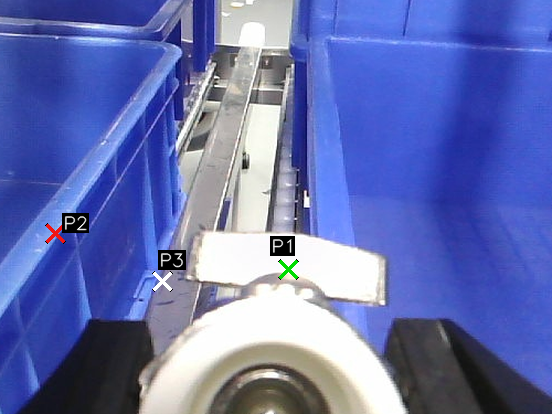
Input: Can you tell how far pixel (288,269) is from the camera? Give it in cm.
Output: 12.4
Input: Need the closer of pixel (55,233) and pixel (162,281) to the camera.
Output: pixel (55,233)
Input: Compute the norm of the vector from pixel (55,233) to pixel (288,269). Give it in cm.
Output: 17.4
